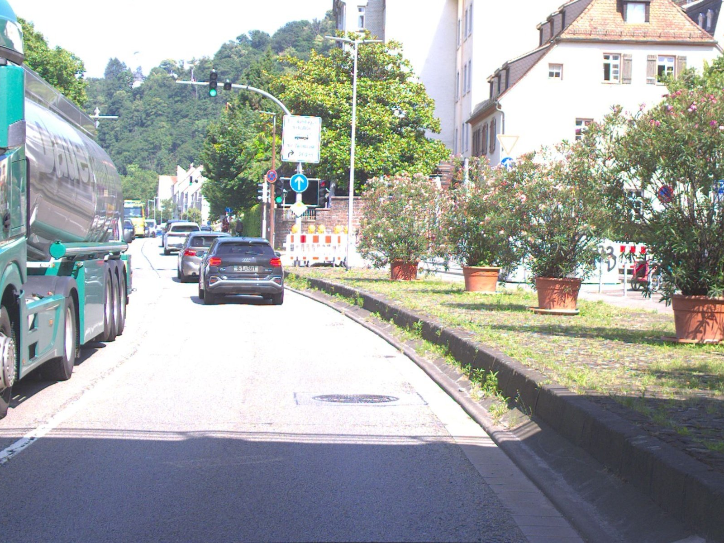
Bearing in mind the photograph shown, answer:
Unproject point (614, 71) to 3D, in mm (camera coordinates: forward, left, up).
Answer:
(70343, -11442, 9001)

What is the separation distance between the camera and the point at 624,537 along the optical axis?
8015 millimetres

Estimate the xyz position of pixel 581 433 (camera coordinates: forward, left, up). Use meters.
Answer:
(10.83, -1.53, -1.13)

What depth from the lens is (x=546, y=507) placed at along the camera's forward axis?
9.15 metres

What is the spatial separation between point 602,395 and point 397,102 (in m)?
63.9

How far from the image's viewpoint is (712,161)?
63.1 feet

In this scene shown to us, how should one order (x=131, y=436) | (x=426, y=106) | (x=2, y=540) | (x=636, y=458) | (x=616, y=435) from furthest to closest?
(x=426, y=106), (x=131, y=436), (x=616, y=435), (x=636, y=458), (x=2, y=540)

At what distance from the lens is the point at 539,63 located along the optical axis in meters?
72.5

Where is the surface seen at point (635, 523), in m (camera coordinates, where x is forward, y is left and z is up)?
(8.13, -1.43, -1.31)

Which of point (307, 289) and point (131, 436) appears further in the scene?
point (307, 289)

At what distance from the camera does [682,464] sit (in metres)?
8.09

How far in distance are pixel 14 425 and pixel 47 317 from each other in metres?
1.99

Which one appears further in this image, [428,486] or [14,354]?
[14,354]

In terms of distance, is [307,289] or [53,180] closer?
[53,180]

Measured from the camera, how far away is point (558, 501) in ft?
30.9

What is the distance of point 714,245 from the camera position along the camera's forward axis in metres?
18.4

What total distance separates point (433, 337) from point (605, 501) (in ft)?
43.9

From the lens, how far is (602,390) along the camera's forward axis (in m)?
11.9

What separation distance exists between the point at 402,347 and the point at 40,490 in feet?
42.5

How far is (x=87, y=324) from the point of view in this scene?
1750 cm

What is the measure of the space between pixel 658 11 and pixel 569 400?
204 feet

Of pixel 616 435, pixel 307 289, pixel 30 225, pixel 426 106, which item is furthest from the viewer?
pixel 426 106

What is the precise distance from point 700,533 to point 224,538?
2.47m
